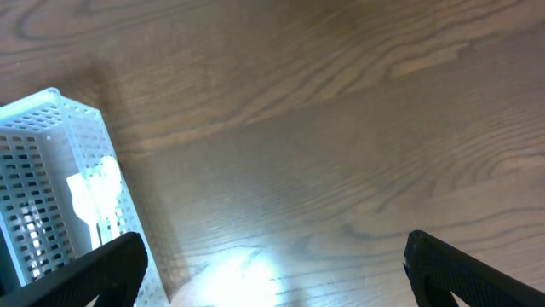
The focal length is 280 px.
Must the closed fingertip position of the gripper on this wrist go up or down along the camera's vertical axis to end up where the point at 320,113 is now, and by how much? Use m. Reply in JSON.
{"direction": "up", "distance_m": 0.090}

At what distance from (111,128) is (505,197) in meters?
0.582

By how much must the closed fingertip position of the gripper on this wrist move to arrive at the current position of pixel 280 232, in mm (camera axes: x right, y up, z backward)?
(16, -82, -309)

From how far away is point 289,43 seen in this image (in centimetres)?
40.4

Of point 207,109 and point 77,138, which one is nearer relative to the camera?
point 77,138

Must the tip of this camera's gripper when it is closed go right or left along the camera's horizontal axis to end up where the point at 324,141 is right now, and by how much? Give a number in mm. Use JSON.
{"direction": "right", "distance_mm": 80}

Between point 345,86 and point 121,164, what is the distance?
0.353 metres

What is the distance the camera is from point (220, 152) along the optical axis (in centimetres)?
40.9

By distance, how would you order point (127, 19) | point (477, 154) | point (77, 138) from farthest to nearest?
point (127, 19) > point (477, 154) > point (77, 138)

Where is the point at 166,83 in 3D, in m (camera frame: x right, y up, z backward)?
(-0.155, 0.104, -0.414)

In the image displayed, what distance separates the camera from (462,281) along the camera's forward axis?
2.75 inches

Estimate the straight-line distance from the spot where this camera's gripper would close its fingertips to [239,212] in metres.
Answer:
0.320

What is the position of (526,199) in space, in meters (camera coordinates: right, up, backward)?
(0.360, -0.067, -0.384)

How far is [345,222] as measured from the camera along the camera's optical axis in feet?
1.308

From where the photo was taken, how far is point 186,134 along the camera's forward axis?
412 millimetres

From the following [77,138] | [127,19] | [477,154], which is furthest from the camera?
[127,19]

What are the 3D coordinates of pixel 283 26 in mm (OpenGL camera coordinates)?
(19, 184, -405)

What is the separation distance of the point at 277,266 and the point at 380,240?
153mm

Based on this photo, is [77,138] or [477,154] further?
[477,154]

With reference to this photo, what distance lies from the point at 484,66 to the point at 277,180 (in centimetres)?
33.6

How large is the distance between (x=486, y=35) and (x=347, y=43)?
0.195m

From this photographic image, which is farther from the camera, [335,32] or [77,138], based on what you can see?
[335,32]

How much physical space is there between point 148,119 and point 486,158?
49.4cm

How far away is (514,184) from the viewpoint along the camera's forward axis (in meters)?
0.385

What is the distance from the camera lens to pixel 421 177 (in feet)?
1.288

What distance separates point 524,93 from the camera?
0.385m

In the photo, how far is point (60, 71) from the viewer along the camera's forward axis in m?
0.423
